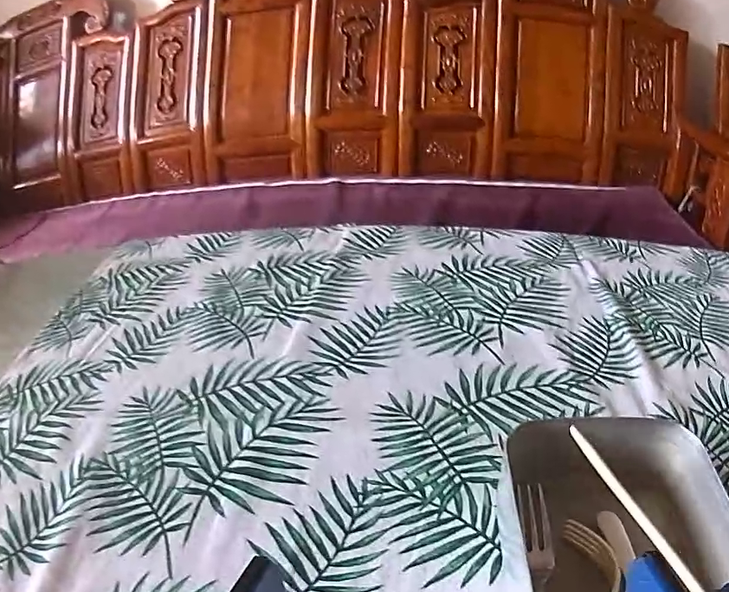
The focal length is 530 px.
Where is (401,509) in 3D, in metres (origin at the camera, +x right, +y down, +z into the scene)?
(0.020, 0.126, 0.297)

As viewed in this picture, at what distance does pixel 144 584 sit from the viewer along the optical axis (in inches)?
10.12

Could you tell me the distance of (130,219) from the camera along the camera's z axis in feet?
3.781

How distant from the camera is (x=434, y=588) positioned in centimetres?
24.8

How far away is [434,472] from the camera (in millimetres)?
320

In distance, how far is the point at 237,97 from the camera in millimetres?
1273

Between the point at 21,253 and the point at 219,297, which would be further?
the point at 21,253

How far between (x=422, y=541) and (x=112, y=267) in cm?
54.5

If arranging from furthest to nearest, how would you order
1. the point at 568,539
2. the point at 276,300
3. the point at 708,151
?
the point at 708,151 → the point at 276,300 → the point at 568,539

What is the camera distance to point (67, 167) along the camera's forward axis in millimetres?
1355

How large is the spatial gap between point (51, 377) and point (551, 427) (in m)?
0.441

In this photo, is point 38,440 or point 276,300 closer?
point 38,440

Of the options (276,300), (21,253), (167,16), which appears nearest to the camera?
(276,300)

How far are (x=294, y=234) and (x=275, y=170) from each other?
0.703 metres

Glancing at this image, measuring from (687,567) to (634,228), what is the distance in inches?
34.28

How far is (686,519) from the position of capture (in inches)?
10.09

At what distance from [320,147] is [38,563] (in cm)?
115.0

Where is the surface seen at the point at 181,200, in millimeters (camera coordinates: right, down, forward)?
(-439, -243, 1218)

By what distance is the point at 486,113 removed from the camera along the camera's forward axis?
1.212 m

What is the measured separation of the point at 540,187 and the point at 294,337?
899 millimetres

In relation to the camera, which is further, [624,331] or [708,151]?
[708,151]

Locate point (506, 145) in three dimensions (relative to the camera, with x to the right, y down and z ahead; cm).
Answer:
(32.6, -37.5, 122.8)

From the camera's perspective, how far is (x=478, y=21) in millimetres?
1160
